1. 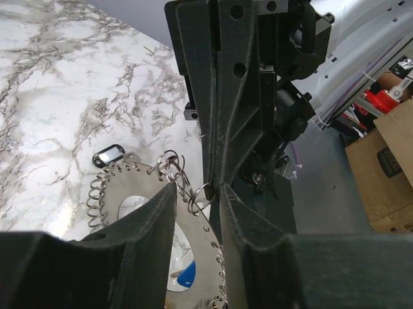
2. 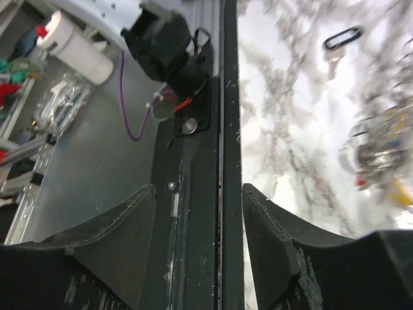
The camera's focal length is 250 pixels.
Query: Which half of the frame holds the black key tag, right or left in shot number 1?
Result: left
